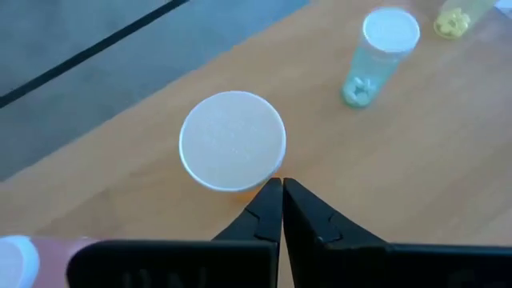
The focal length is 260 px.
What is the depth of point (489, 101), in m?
0.173
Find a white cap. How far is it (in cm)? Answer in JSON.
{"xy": [234, 133], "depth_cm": 11.2}
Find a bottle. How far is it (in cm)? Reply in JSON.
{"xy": [390, 35], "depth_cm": 12.6}
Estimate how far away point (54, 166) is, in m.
0.187
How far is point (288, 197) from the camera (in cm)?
8.5
